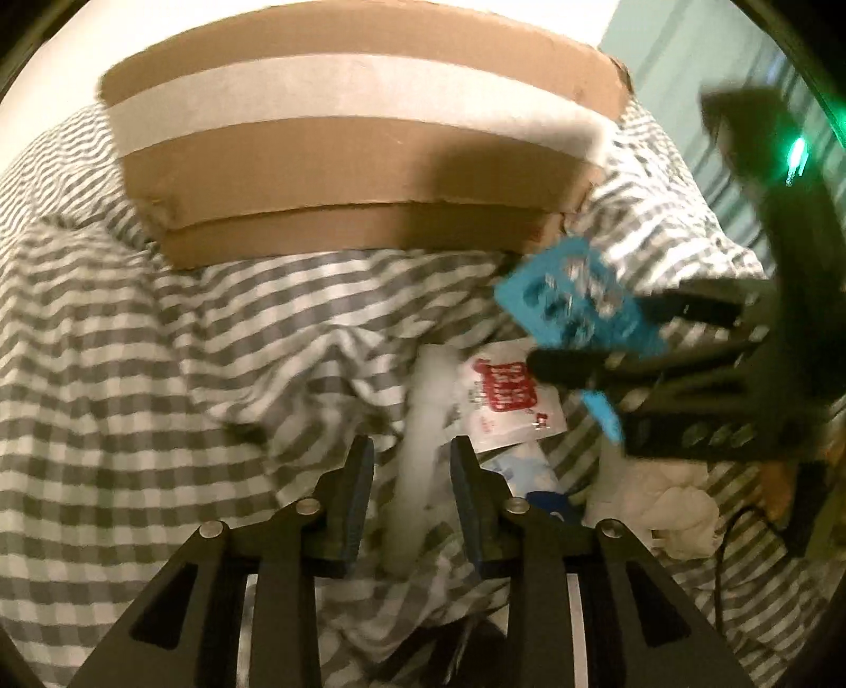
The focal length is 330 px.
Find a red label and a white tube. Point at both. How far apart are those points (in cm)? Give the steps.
Red label: pixel (502, 396), depth ≈ 20.0 cm
White tube: pixel (421, 438), depth ≈ 18.5 cm
Gap across the image ≈ 5.6 cm
Depth gap = 20.0 - 18.5 = 1.5 cm
Total distance = √(gap across the image² + depth gap²) = √(5.6² + 1.5²) = 5.8 cm
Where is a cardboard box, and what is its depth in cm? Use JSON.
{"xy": [359, 159], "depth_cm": 13.6}
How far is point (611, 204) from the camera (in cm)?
21.5
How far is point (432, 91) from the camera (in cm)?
10.8
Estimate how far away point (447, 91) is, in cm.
10.9
